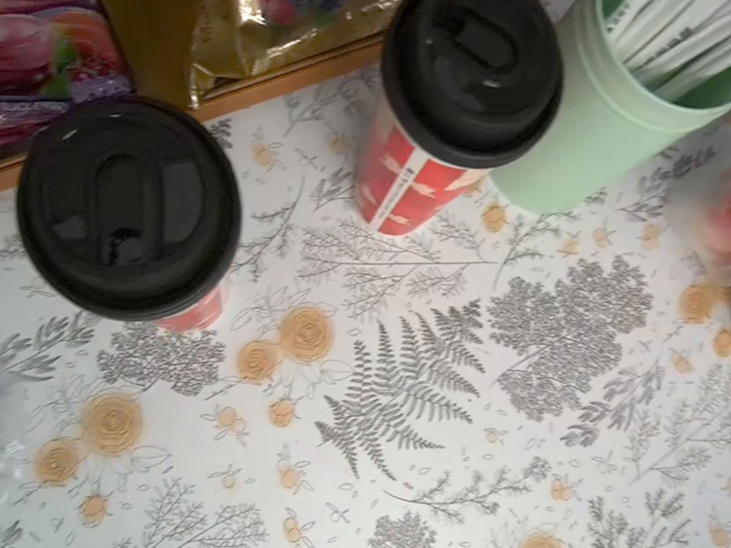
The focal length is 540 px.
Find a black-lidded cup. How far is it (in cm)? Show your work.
Pixel: (127, 183)
Endpoints: (104, 315), (154, 101)
Span in pixels = sqrt((154 - 104)^2 + (315 - 101)^2) = 220 px
Physical span ≈ 8.3 cm
Distance = focal length * physical span / span in pixels = 540 * 8.3 / 220 = 20.4 cm
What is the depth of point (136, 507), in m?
0.37
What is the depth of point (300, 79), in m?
0.39
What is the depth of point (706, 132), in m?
0.47
